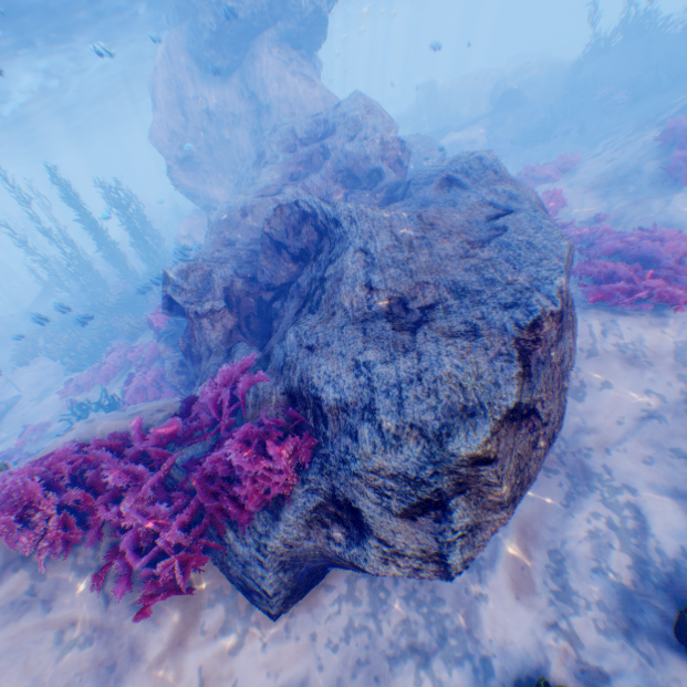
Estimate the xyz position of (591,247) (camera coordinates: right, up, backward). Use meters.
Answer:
(6.31, 2.45, -9.07)

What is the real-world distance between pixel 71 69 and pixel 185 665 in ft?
103

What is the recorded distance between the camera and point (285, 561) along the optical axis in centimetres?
397

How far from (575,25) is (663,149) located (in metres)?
84.4

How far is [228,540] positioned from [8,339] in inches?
1209

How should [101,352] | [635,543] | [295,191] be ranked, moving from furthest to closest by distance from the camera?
[101,352]
[295,191]
[635,543]

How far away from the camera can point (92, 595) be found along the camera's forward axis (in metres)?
3.91

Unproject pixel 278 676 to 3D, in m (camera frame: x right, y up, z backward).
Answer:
(-0.68, -3.45, -3.67)

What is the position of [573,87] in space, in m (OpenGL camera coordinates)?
(13.91, 15.46, -21.49)

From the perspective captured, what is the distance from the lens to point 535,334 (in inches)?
149

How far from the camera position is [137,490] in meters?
4.18

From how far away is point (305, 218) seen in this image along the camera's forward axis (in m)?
7.11

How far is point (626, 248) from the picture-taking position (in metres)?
8.52

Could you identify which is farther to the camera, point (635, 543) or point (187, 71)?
point (187, 71)

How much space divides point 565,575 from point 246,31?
21.4m

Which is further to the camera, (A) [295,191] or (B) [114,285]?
(B) [114,285]

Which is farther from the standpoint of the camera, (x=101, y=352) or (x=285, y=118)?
(x=101, y=352)

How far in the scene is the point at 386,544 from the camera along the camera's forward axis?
351 centimetres

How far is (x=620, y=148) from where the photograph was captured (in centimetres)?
1343

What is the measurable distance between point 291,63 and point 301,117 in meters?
5.60

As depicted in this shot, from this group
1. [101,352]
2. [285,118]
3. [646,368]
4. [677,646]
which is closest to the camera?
[677,646]

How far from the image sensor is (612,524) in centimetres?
469

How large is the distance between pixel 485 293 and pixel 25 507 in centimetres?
580
